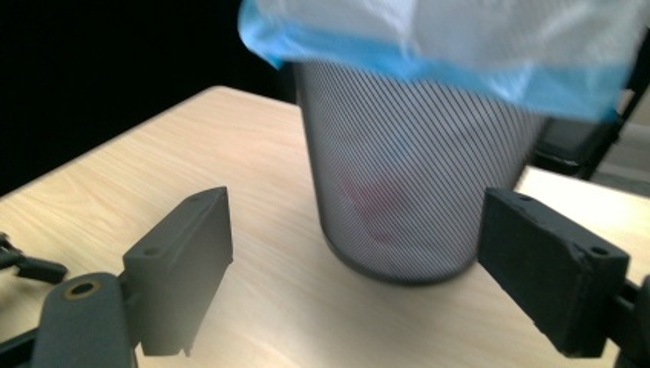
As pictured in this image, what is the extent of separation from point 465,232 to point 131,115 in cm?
159.4

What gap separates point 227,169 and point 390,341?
321mm

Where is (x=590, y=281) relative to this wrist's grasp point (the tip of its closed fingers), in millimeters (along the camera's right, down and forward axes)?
(44, 13, -46)

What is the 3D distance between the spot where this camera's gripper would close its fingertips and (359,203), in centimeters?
16.4

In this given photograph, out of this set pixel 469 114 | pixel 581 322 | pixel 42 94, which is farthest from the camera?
pixel 42 94

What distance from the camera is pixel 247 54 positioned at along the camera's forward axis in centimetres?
157.8

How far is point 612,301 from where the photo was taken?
0.067 metres

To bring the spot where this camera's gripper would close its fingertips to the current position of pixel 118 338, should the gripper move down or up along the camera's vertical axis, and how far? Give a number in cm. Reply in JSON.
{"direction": "down", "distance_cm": 1.7}

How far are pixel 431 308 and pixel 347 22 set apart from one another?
0.844ft

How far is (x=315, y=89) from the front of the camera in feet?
0.764

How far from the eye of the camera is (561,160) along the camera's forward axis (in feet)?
2.623

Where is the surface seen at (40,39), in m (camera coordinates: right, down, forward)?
(-0.940, -0.479, 1.098)

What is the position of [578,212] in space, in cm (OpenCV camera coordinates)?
(29.8, 3.4, 38.8)

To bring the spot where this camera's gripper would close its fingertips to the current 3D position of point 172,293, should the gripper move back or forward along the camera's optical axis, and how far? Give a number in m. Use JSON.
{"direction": "back", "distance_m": 0.045}

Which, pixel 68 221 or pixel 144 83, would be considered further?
pixel 144 83

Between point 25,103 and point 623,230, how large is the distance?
5.144ft

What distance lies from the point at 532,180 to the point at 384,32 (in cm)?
38.0

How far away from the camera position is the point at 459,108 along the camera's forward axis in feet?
0.655

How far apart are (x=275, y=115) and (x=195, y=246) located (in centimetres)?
54.3

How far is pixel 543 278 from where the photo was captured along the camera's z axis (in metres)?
0.077

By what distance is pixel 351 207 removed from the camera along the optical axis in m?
0.282

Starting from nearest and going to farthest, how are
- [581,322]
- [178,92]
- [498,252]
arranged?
[581,322]
[498,252]
[178,92]

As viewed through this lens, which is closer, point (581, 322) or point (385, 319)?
point (581, 322)

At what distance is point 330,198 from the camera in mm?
295

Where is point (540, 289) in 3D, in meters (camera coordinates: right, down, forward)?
(0.051, 0.025, 0.078)

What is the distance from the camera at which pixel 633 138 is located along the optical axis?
1299mm

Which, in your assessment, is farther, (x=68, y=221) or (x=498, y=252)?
(x=68, y=221)
